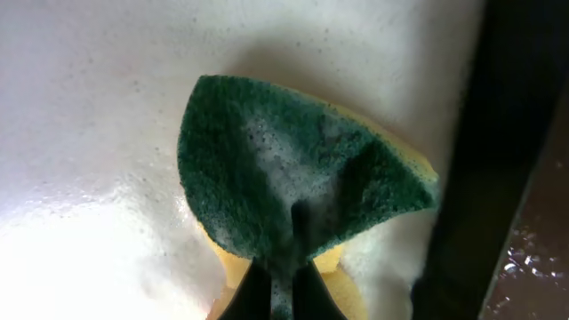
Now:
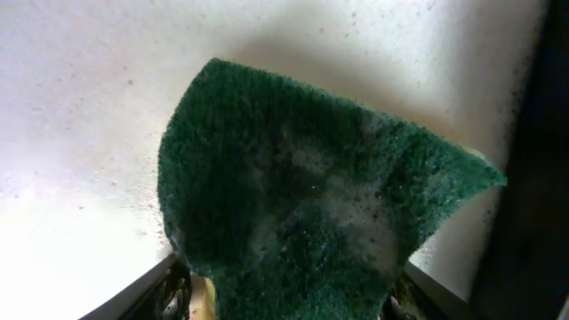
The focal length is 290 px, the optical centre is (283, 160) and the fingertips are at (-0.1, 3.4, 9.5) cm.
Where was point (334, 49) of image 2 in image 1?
[310, 63]
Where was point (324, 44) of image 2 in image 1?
[300, 57]
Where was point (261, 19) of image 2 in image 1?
[245, 27]
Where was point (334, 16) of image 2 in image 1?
[309, 31]
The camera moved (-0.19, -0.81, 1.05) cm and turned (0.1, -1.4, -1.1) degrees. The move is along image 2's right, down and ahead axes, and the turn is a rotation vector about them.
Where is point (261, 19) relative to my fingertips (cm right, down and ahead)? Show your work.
Match in image 1: (245, 27)
Lens distortion: small
Without the rotation = (245, 27) rotated by (-0.1, 1.4, 1.1) degrees = (255, 27)
Parallax in y = 27 - 19 = 8 px, too small to triangulate
Depth by eye ≈ 7.8 cm
Right of the camera = (x - centre x) × depth / focal length = (261 - 283) × 7.8 / 290 = -0.6 cm
Down from the camera = (y - centre y) × depth / focal length = (19 - 160) × 7.8 / 290 = -3.8 cm
Offset = (right, down, depth) - fingertips = (-0.6, -3.8, 7.8) - (-0.1, 3.4, 9.5) = (-0.5, -7.2, -1.7) cm
Between the fingers? no
